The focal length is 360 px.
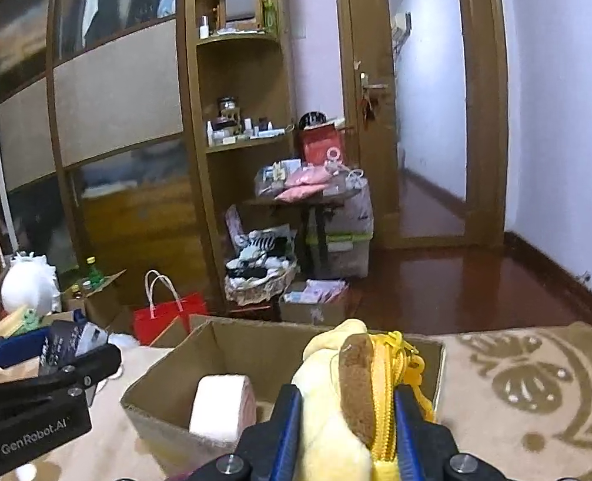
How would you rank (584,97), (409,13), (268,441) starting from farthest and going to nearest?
1. (409,13)
2. (584,97)
3. (268,441)

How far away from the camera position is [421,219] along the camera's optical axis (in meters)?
2.033

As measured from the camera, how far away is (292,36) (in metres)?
1.706

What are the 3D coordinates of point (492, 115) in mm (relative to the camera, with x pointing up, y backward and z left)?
(740, -1722, -1043)

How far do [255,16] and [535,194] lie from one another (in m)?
1.613

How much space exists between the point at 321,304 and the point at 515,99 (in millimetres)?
1590

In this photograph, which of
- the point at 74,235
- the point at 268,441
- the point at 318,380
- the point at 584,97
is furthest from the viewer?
the point at 74,235

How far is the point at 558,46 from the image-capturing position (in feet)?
3.851

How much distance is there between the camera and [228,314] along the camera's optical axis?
1.400m

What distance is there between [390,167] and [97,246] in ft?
5.062

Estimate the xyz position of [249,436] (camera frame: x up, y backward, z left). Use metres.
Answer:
(-0.052, -0.087, 0.014)

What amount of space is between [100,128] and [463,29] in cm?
184.2

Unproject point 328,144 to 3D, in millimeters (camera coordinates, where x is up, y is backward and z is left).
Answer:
(462, -1704, -147)

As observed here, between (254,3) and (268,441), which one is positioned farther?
(254,3)

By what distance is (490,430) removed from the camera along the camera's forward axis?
0.906 feet

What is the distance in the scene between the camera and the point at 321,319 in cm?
129.2

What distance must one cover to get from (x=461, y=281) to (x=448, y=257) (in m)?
0.310

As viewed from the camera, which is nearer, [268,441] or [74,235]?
[268,441]

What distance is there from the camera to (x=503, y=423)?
0.279 metres

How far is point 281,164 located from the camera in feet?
4.427

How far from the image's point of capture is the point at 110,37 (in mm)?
1209

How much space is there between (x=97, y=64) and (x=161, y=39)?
0.310 m

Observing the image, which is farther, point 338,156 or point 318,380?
point 338,156
